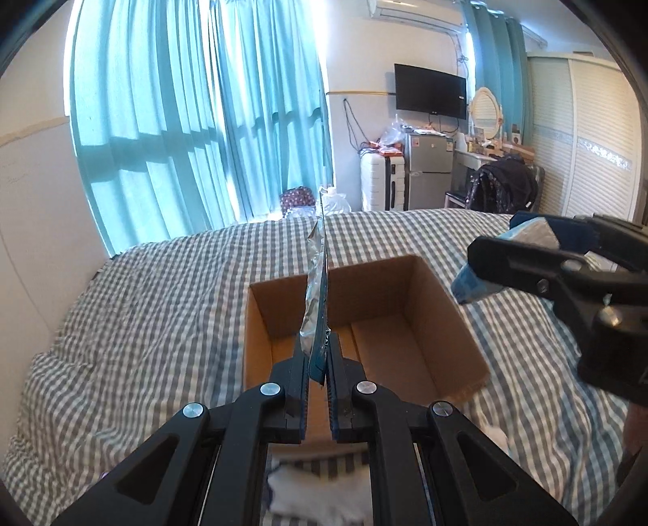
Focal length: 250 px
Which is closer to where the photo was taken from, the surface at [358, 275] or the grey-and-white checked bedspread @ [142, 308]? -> surface at [358, 275]
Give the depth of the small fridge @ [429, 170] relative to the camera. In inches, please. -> 65.3
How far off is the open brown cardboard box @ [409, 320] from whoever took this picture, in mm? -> 346
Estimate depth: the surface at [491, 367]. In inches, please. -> 10.2
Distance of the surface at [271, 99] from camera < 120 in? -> yep
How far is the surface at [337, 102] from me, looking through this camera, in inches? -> 66.7
